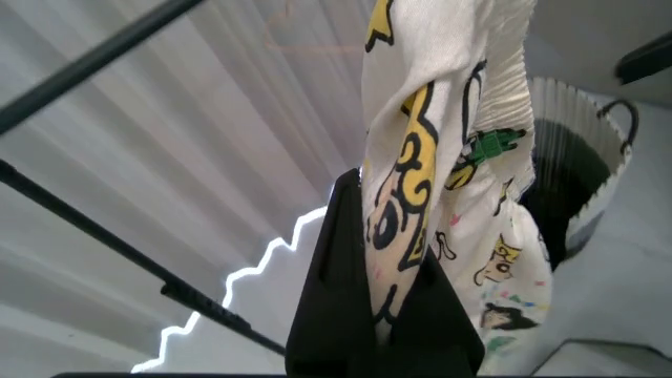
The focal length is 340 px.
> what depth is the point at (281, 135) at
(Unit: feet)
about 4 ft
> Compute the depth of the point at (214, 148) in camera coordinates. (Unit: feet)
about 4 ft
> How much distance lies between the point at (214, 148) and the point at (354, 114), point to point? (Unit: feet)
about 2 ft
